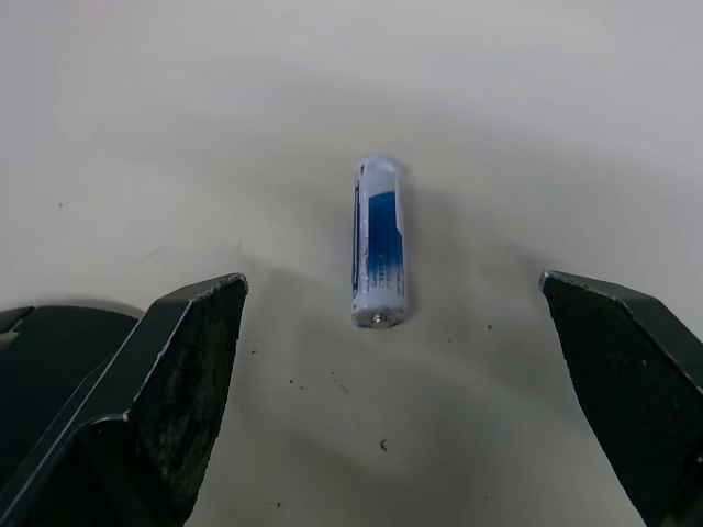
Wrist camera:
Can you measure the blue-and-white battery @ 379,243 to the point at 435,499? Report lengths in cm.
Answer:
6 centimetres.
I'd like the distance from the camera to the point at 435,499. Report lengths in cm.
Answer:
9 centimetres.
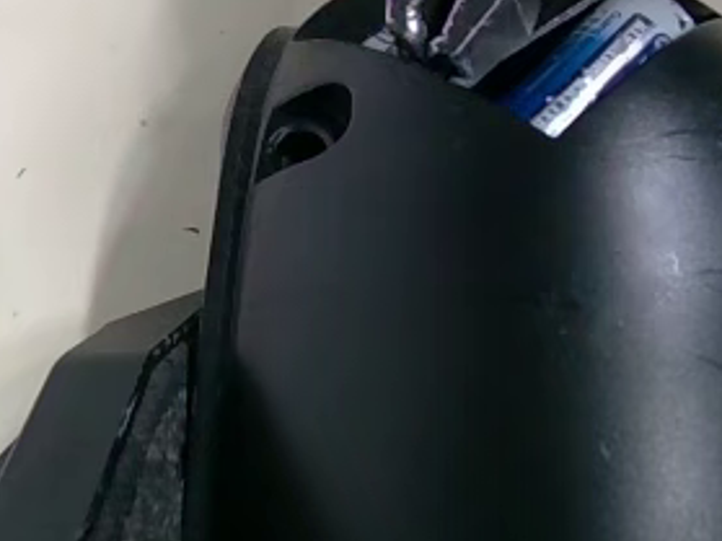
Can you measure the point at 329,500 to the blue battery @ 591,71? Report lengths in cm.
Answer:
4 centimetres.
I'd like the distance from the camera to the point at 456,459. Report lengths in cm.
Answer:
7 centimetres.
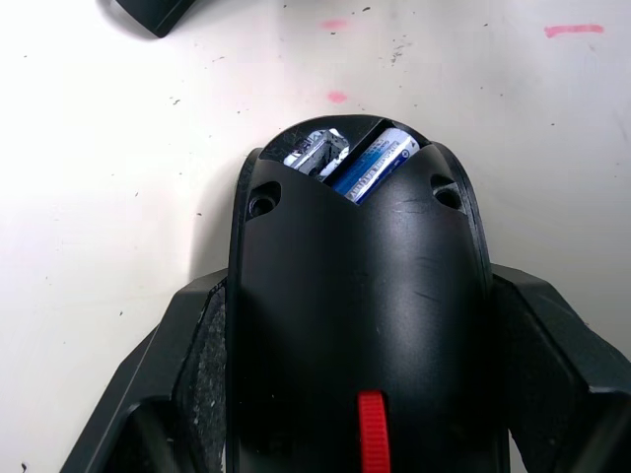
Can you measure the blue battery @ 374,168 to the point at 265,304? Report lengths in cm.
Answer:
4 centimetres.
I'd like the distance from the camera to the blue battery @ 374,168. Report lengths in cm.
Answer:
9 centimetres.
